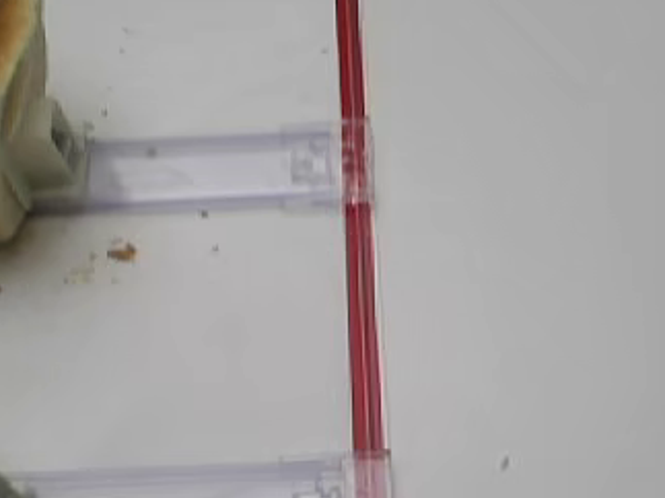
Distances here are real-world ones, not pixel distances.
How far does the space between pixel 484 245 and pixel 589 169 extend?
0.06 m

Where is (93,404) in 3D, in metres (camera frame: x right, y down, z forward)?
(-0.083, 0.053, 0.352)

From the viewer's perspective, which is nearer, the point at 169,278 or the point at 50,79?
the point at 169,278

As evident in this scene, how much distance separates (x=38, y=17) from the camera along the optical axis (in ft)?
1.12

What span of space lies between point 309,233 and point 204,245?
40 millimetres

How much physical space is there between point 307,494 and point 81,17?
238 millimetres

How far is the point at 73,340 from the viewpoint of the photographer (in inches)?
14.35

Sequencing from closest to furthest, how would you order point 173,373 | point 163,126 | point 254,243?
point 173,373 < point 254,243 < point 163,126

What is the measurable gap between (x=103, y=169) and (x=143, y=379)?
0.306 ft

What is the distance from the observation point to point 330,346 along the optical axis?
359 mm

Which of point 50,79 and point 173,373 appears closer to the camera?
point 173,373

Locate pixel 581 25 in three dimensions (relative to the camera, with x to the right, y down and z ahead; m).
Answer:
(0.107, -0.096, 0.428)

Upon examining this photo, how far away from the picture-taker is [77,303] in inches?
14.65

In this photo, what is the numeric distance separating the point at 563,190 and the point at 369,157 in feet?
0.25

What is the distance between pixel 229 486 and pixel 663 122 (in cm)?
22.0

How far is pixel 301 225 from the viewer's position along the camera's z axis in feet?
1.26

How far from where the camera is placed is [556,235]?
0.38m

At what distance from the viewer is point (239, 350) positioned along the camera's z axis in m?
0.36

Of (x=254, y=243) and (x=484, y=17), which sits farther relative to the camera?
(x=484, y=17)

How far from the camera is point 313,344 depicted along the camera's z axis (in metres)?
0.36

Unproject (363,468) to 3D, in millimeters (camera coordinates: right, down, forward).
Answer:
(10, 72, 337)

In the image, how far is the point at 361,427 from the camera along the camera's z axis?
0.34 meters

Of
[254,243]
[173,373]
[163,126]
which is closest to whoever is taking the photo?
[173,373]
